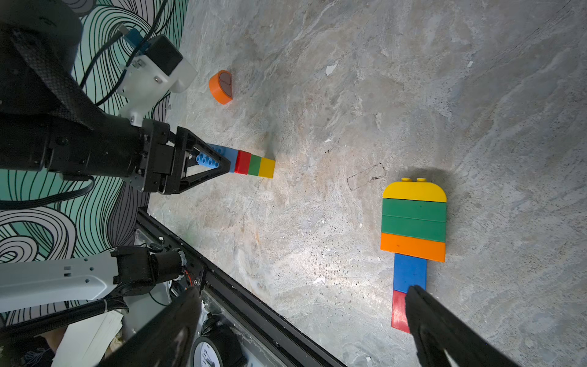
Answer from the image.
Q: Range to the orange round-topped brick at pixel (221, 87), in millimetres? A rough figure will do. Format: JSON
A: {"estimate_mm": 453}
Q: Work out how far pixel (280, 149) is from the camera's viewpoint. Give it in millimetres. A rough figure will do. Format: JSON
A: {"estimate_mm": 384}
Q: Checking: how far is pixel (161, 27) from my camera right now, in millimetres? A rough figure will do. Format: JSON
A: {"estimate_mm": 632}
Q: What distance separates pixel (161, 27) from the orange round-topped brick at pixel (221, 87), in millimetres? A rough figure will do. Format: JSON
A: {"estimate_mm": 396}
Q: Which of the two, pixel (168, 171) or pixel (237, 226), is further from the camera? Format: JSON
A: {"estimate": "pixel (237, 226)"}
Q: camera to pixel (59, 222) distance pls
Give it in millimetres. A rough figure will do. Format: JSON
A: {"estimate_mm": 552}
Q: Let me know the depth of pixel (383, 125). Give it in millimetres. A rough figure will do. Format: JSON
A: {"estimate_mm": 288}
